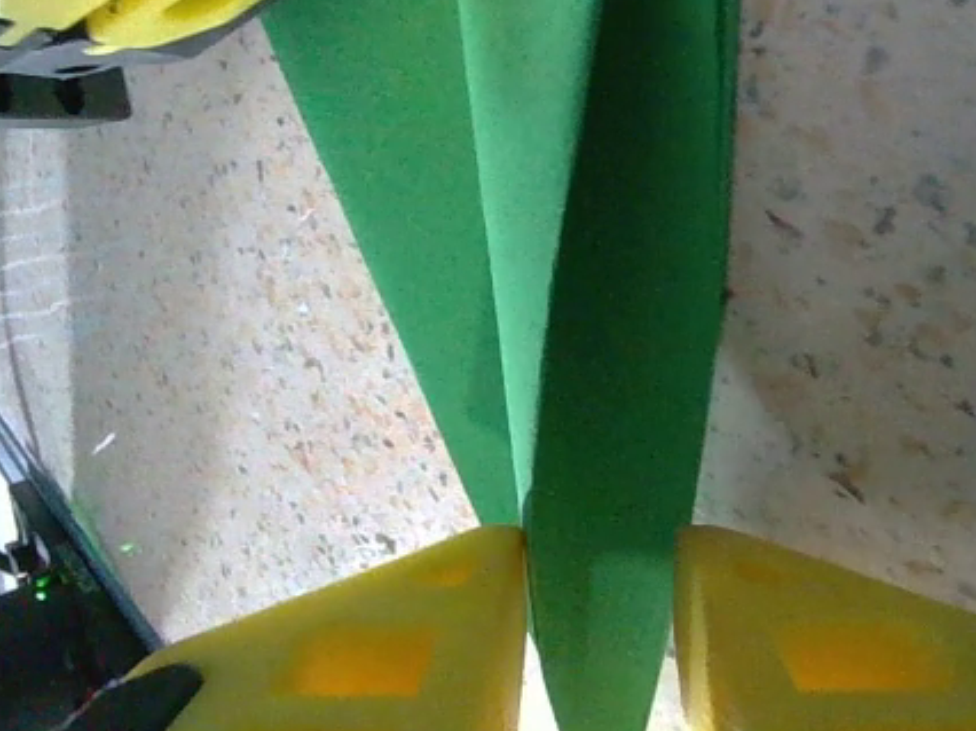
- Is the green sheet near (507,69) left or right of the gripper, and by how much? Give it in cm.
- 1 cm to the left.
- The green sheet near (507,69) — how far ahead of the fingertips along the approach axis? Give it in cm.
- 3 cm.
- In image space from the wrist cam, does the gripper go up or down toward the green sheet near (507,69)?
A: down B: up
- B
